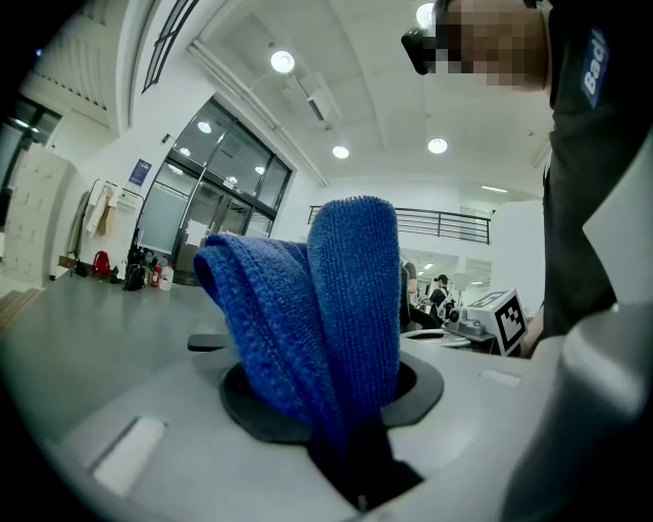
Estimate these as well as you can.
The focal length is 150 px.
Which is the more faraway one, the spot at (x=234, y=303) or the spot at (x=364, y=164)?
spot at (x=364, y=164)
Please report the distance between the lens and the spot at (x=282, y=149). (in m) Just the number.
4.01
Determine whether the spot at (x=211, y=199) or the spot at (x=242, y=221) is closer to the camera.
spot at (x=211, y=199)
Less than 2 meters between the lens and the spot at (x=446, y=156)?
no
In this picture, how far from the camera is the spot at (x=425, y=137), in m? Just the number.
3.25
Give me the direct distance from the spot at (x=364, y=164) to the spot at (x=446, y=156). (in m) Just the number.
2.66
